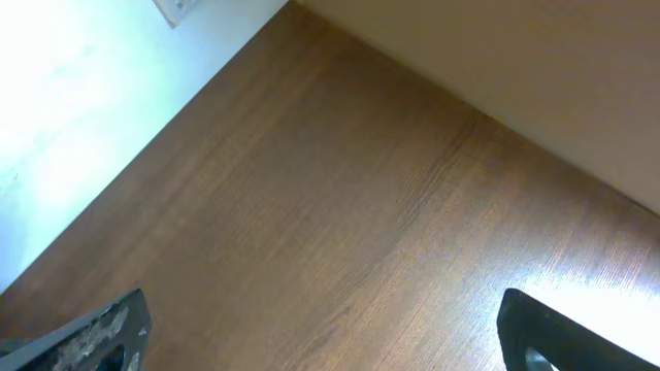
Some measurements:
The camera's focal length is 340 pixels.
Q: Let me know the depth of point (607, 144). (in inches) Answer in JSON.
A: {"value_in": 17.5}
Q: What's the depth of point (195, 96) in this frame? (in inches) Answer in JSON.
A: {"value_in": 23.0}
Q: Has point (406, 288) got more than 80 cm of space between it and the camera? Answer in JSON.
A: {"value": false}
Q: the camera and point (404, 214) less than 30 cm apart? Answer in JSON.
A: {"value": false}
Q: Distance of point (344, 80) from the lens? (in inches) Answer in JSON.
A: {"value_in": 22.8}
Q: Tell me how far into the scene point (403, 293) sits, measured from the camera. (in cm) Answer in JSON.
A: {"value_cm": 46.7}
